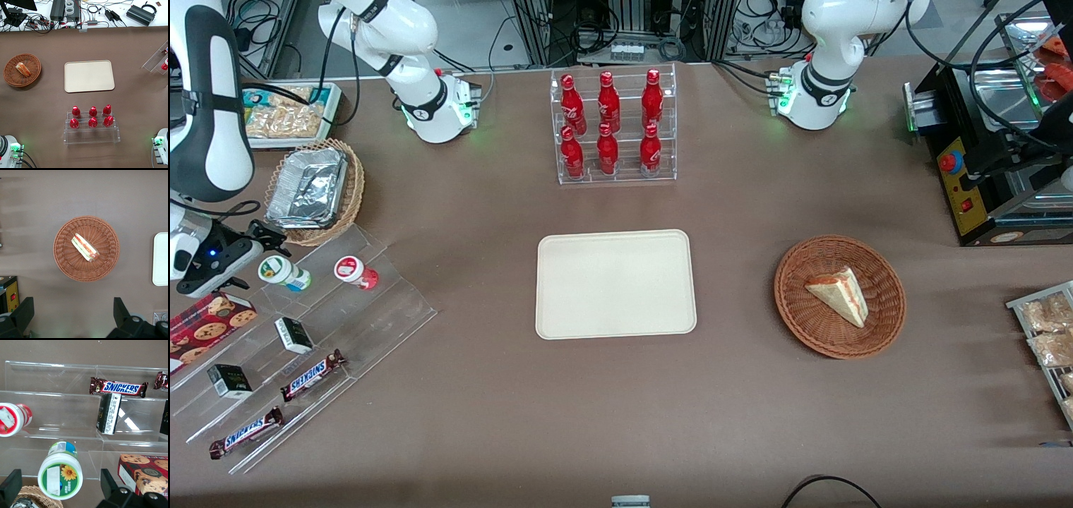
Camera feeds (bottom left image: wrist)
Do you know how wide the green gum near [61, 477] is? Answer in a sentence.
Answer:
The true width of the green gum near [61, 477] is 2.1 in.
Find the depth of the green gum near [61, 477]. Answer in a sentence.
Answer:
The estimated depth of the green gum near [61, 477] from the camera is 6.3 in.
